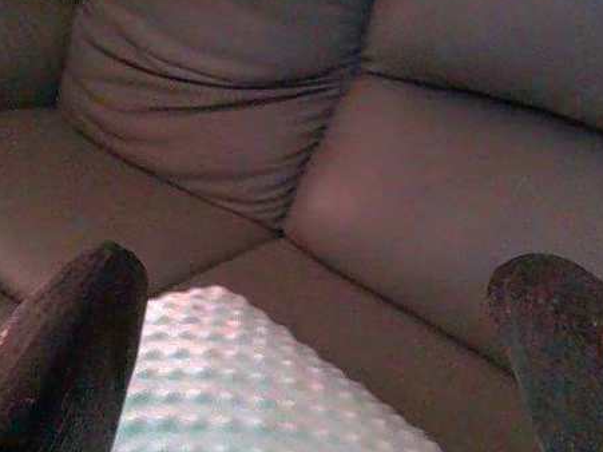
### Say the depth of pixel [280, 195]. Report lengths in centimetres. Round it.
73cm

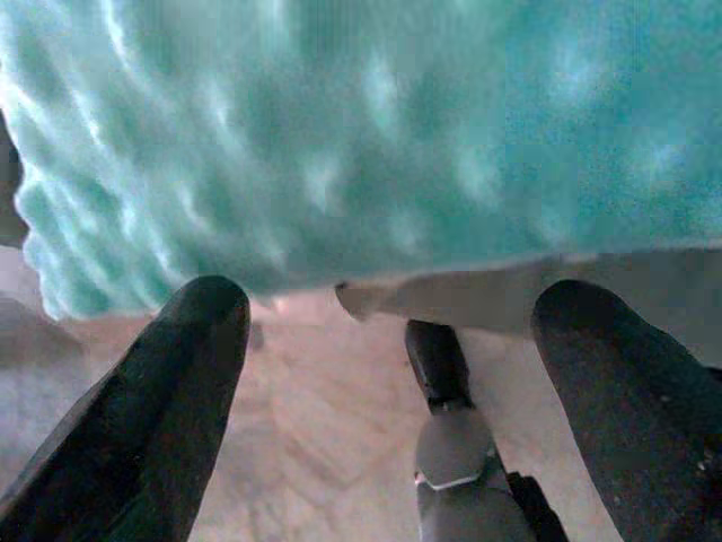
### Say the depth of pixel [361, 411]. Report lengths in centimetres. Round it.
65cm

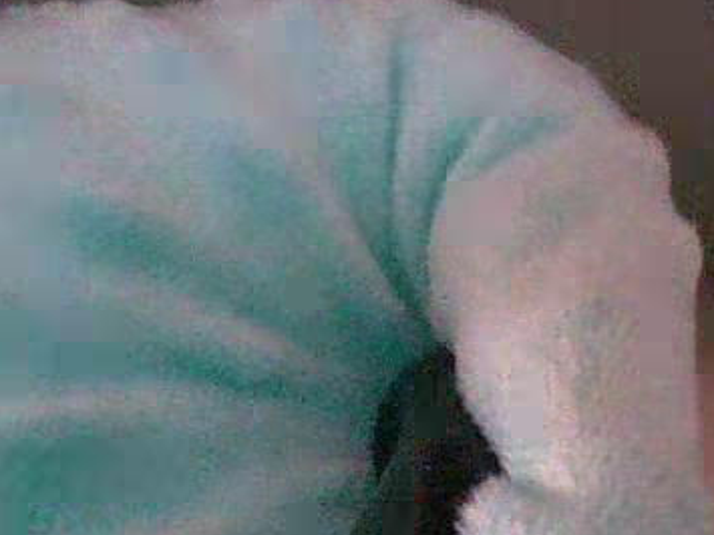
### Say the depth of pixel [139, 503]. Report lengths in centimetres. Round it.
8cm

